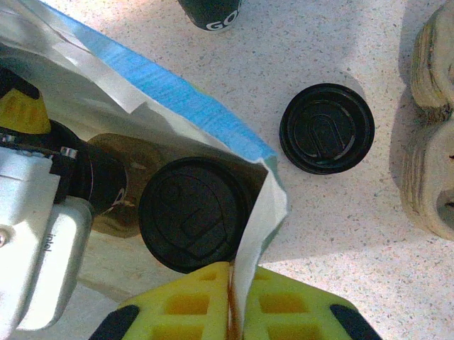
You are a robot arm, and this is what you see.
1. Relative to the hand, does the pulp cup carrier at pixel (433, 142) fall on the left or right?
Right.
2. How far ahead of the fingertips is the pulp cup carrier at pixel (433, 142), measured along the gripper's pointing direction?
About 145 mm.
